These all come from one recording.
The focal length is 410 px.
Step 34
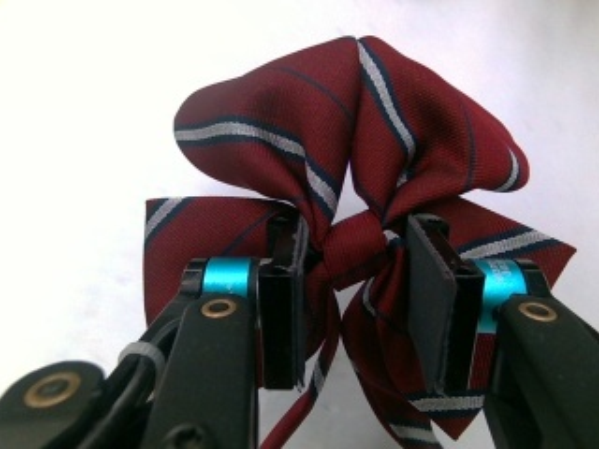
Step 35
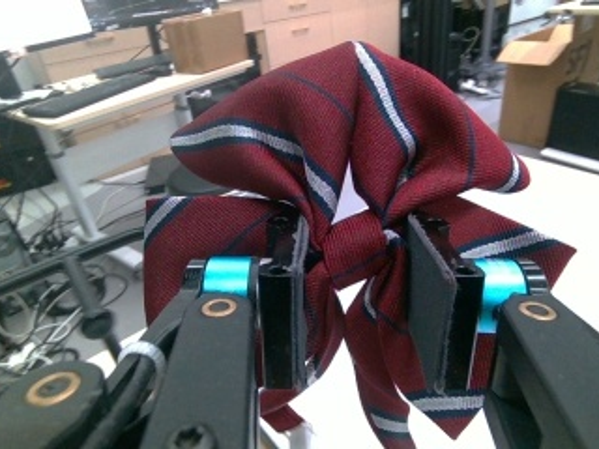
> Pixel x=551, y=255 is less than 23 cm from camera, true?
yep
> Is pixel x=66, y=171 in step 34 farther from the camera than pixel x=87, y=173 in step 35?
nope
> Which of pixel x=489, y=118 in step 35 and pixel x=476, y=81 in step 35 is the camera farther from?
pixel x=476, y=81 in step 35
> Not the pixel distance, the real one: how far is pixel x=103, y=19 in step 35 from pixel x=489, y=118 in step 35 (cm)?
about 222.3 cm
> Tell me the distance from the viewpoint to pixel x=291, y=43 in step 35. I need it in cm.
about 282.8 cm
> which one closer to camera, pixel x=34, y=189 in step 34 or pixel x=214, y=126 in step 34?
pixel x=214, y=126 in step 34
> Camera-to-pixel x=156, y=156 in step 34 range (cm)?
about 23.2 cm
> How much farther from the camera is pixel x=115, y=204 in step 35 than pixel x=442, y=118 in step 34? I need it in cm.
200.8 cm
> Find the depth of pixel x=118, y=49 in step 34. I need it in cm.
about 27.4 cm
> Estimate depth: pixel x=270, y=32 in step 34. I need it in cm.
about 25.3 cm
